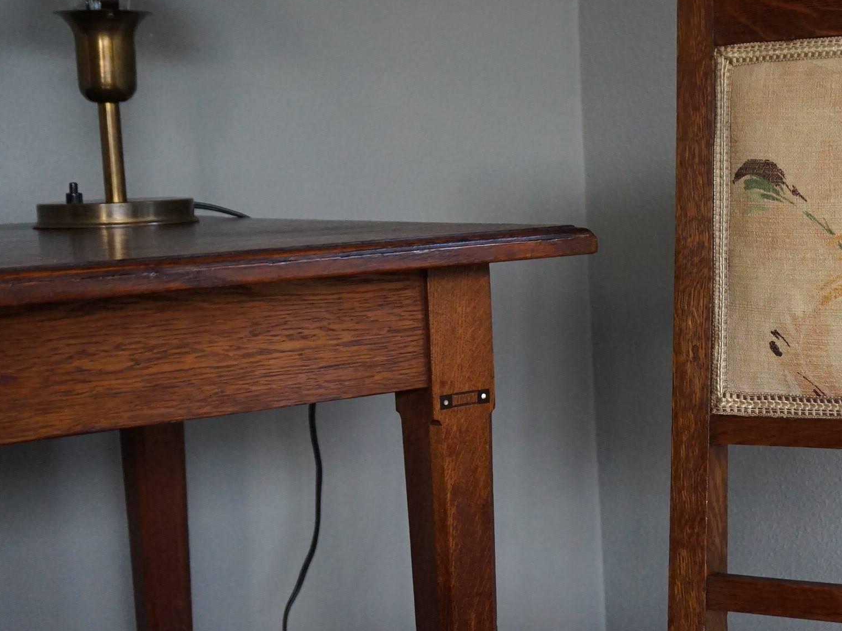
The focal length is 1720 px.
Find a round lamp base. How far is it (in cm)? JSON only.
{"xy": [115, 213], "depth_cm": 158.8}
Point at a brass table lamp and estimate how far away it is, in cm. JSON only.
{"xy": [100, 22], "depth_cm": 163.2}
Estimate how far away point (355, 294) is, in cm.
130.7
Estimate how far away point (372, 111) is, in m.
2.14
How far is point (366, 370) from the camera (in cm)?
131.2
